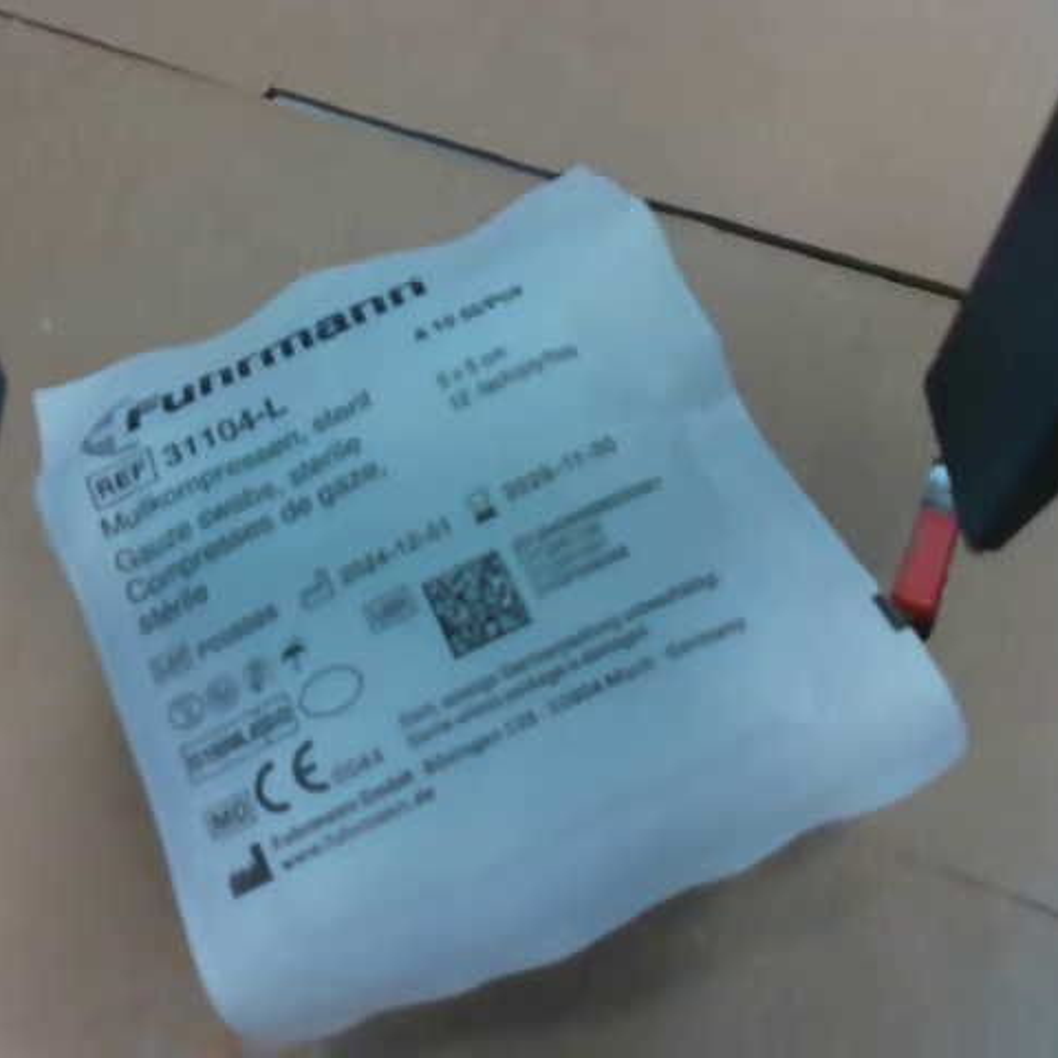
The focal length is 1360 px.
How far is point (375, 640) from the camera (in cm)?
12.5
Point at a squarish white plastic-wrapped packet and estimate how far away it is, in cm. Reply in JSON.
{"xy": [490, 649], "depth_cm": 12.4}
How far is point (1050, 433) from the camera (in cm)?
10.1
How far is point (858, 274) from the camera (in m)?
0.181
